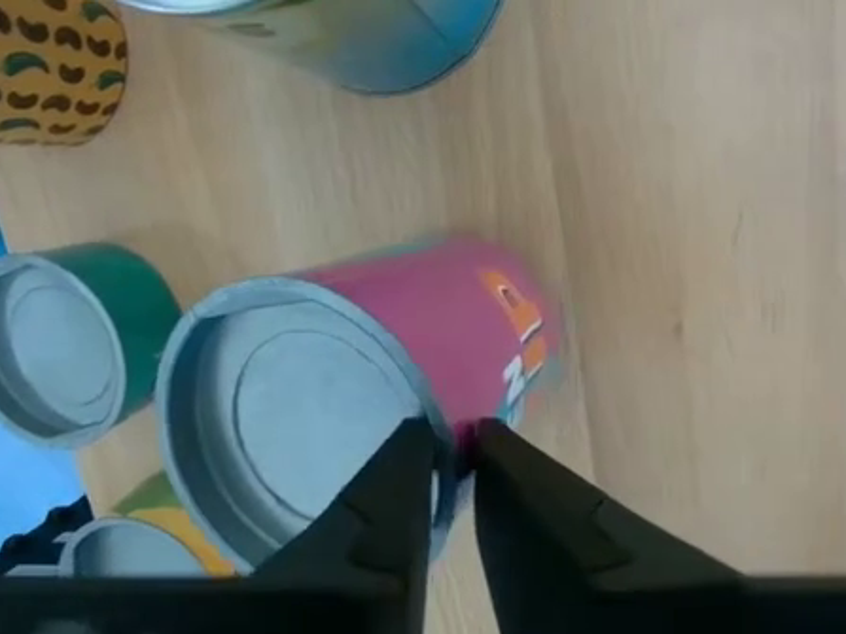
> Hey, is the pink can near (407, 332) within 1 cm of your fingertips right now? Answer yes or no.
no
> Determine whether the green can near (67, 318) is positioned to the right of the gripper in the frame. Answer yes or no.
no
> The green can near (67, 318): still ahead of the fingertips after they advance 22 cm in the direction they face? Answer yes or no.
no
